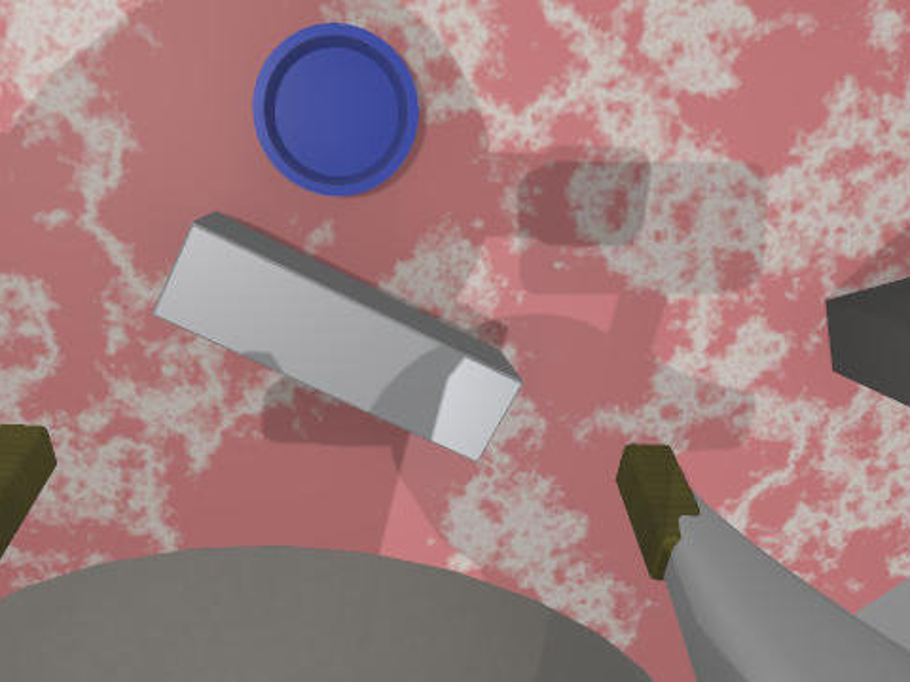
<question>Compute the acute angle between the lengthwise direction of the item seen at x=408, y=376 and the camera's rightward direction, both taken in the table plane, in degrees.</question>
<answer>28 deg</answer>
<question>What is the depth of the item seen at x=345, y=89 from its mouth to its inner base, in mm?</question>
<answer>8 millimeters</answer>
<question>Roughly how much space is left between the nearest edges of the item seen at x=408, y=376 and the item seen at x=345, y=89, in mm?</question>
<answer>20 millimeters</answer>
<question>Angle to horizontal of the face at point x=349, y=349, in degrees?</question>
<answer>0 deg</answer>
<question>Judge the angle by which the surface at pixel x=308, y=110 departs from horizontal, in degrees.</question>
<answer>0 deg</answer>
